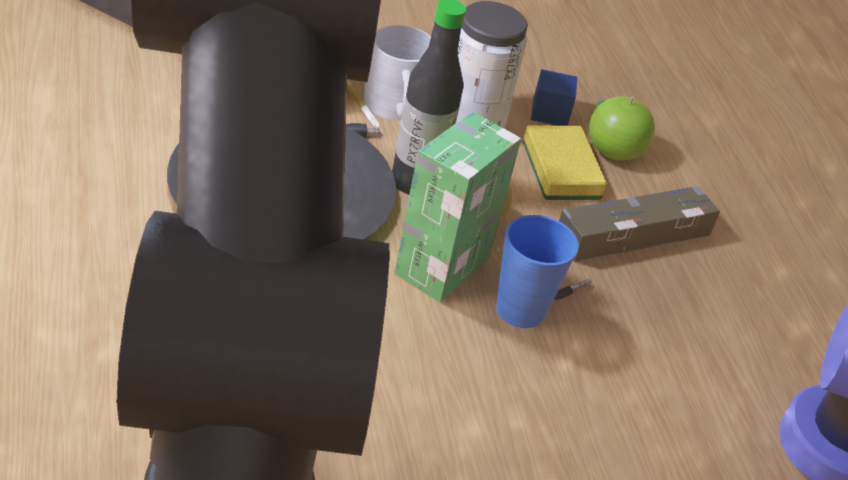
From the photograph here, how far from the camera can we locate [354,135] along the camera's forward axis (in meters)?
1.418

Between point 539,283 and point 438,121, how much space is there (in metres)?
0.226

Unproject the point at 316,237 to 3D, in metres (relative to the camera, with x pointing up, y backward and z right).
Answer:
(0.001, -0.586, -0.052)

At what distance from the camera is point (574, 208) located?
1.348m

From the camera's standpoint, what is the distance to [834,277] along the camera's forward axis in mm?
1392

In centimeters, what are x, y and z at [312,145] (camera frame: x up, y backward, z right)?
(4.5, -58.7, -5.4)

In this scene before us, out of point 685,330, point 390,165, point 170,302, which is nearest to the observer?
point 170,302

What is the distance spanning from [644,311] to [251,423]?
0.791 meters

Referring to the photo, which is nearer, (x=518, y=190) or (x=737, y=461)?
(x=737, y=461)

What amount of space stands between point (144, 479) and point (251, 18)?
0.543 m

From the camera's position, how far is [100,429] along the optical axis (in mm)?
1074

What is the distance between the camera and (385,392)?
1158mm

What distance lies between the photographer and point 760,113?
5.320 feet

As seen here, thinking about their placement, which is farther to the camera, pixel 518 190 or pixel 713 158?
pixel 713 158

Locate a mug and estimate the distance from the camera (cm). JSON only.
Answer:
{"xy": [392, 70], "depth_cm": 143.5}

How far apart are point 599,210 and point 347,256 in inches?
31.56

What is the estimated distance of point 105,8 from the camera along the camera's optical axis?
1.540 meters

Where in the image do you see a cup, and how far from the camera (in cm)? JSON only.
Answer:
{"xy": [532, 278], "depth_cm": 119.4}

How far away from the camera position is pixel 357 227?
4.282ft
